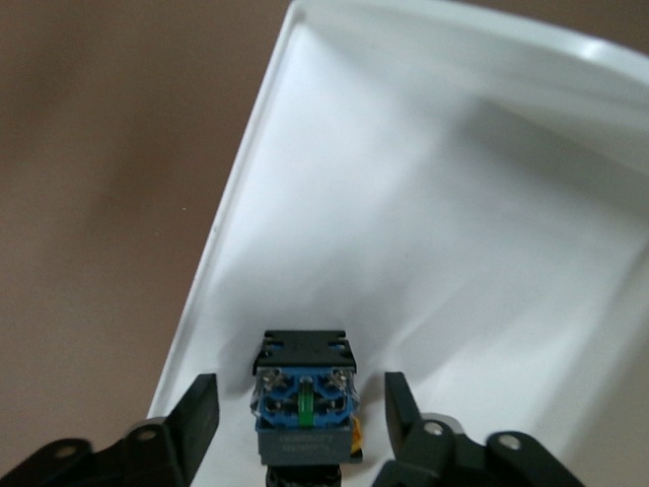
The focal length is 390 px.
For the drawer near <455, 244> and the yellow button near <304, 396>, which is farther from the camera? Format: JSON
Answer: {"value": "drawer"}
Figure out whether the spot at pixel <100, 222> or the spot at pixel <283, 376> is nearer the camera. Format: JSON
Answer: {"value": "spot at pixel <283, 376>"}
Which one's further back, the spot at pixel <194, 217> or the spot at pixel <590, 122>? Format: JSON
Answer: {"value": "spot at pixel <194, 217>"}
